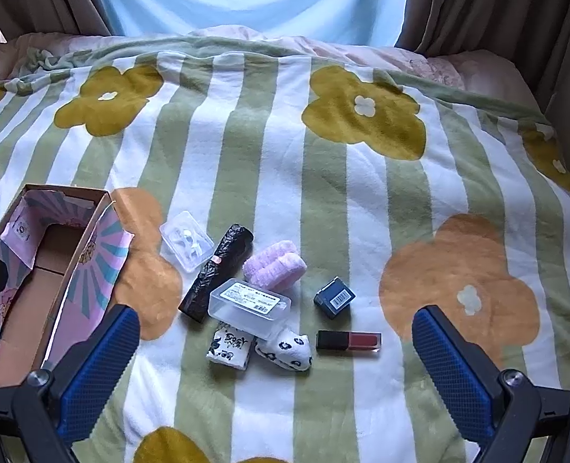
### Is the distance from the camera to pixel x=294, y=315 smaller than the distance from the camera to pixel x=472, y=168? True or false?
true

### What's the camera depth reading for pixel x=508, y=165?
~48.4 centimetres

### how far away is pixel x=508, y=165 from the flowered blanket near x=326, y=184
~35.2 centimetres

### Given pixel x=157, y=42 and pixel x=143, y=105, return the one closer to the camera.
pixel x=143, y=105

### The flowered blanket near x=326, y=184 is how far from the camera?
~50.0 centimetres

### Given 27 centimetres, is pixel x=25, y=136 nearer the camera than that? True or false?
false

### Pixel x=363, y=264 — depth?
~45.2 centimetres

